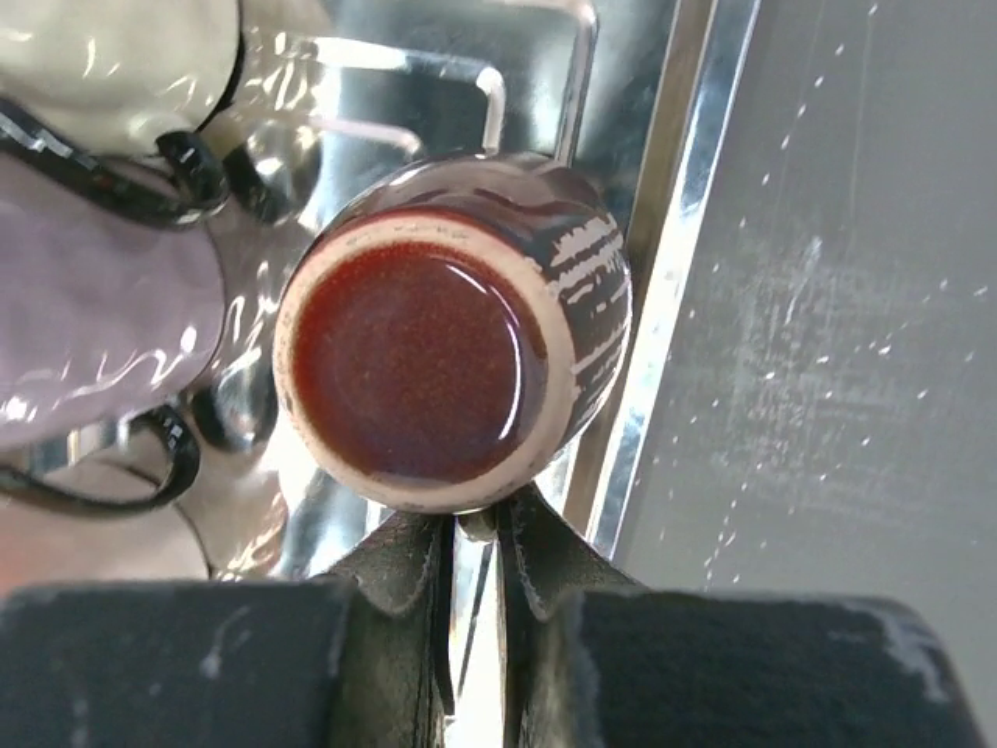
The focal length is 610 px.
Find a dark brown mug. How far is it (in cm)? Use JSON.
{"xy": [455, 315], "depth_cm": 7.9}
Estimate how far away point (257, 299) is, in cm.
21.4
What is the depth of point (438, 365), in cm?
8.1
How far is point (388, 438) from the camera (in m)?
0.08
